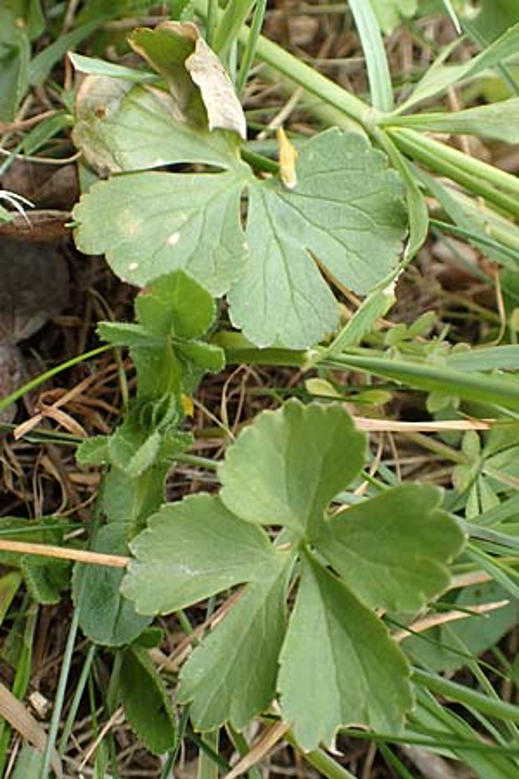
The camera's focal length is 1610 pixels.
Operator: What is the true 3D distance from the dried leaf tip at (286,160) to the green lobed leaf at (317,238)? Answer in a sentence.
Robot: Measured point to point, the dried leaf tip at (286,160) and the green lobed leaf at (317,238) are 1.6 cm apart.
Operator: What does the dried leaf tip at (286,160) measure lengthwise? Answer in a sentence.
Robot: In the real world, the longest dimension of the dried leaf tip at (286,160) is about 1.1 cm.
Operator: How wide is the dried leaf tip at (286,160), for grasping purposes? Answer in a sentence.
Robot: The true width of the dried leaf tip at (286,160) is 0.3 cm.
